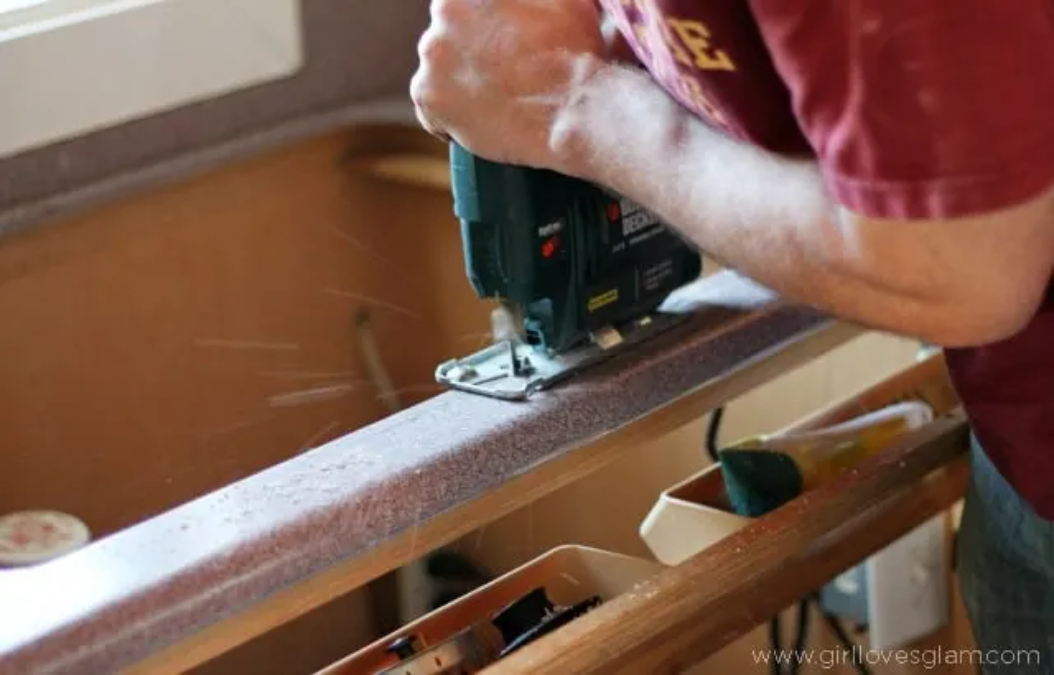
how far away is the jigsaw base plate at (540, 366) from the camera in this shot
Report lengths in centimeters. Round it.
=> That's 127 cm.
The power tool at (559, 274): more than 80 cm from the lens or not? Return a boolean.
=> true
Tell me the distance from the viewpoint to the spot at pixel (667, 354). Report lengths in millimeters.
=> Depth: 1290 mm.
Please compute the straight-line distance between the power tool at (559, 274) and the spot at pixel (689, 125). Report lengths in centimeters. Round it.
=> That's roughly 21 cm.
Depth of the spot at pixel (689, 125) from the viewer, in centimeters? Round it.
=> Roughly 105 cm from the viewpoint.
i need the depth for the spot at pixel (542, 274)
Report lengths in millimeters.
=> About 1231 mm.
